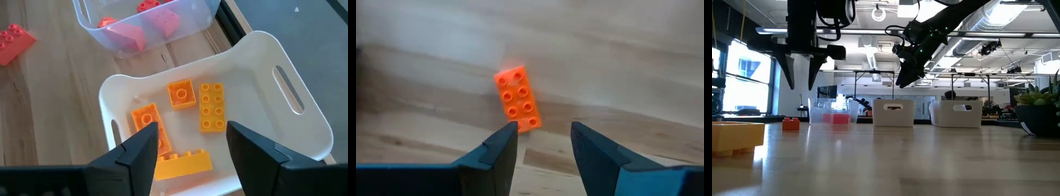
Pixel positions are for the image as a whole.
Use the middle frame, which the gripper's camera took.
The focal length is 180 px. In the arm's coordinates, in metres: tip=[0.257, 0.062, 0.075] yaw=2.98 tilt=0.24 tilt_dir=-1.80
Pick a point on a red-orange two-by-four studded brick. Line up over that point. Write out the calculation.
Red-orange two-by-four studded brick: pixel (517, 98)
Where the gripper would land: (539, 109)
Error right in the image ≈ -0.022 m
Error up in the image ≈ 0.014 m
Image right, in the arm's axes = (cos(yaw), sin(yaw)) = (cos(2.98), sin(2.98)) = (-0.987, 0.161)
Image up, in the arm's axes = (-sin(yaw), cos(yaw)) = (-0.161, -0.987)
Move = error right * image right + error up * image up = -0.022 * (-0.987, 0.161) + 0.014 * (-0.161, -0.987) = (0.019, -0.017) m
Target = tip + move = (0.257, 0.062) + (0.019, -0.017) = (0.276, 0.045) m
Distance to move = sqrt(0.019^2 + (-0.017)^2) = 0.025 m
Lined up to begin with (within 0.02 m)? 0.025 >= 0.02, so no
